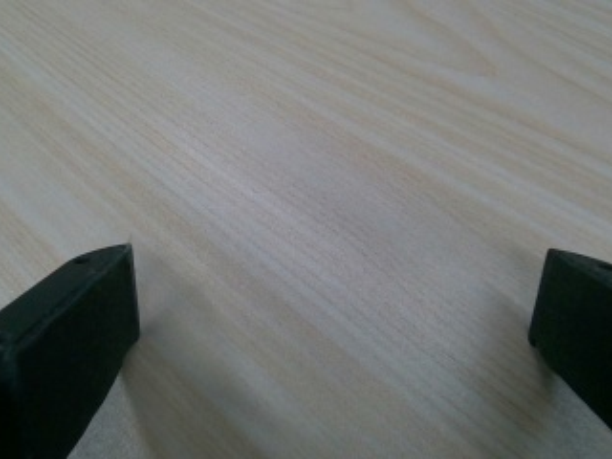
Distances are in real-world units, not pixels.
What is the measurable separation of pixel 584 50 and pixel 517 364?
115 millimetres

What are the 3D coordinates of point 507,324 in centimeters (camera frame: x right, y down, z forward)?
(4.8, 2.3, 10.1)

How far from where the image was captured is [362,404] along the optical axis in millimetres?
92

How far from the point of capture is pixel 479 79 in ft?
0.45

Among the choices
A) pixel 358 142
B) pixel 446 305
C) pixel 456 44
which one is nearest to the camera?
pixel 446 305

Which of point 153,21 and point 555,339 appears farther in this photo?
point 153,21

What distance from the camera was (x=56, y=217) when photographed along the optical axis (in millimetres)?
110

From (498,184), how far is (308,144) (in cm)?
5.5

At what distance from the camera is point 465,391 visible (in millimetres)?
94

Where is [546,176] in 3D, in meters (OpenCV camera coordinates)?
(0.069, -0.015, 0.121)

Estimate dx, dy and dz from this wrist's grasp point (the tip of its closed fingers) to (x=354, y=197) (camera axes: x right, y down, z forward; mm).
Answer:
(8, -15, 3)

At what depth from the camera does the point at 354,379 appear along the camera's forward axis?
3.70 inches

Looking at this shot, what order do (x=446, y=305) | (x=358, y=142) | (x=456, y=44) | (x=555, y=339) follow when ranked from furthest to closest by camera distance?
1. (x=456, y=44)
2. (x=358, y=142)
3. (x=446, y=305)
4. (x=555, y=339)

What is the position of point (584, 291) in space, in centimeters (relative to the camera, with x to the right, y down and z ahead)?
(4.7, 1.1, 7.2)

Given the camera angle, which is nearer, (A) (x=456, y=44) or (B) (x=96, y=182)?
(B) (x=96, y=182)

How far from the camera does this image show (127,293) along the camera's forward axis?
0.258ft

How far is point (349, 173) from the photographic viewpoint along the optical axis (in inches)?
4.70

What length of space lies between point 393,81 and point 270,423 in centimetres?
10.8

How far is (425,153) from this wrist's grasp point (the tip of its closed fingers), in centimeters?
4.3

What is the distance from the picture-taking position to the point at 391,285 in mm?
104

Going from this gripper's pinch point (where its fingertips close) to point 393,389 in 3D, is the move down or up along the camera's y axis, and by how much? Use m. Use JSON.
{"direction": "down", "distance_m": 0.029}

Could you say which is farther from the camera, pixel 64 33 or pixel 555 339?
pixel 64 33

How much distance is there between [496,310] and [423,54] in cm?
8.9

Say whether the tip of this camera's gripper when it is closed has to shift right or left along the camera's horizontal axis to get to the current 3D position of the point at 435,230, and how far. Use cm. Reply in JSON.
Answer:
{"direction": "right", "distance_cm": 2.9}

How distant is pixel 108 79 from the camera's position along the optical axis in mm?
134

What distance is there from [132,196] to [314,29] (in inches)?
3.40

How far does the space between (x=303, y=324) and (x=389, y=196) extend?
43mm
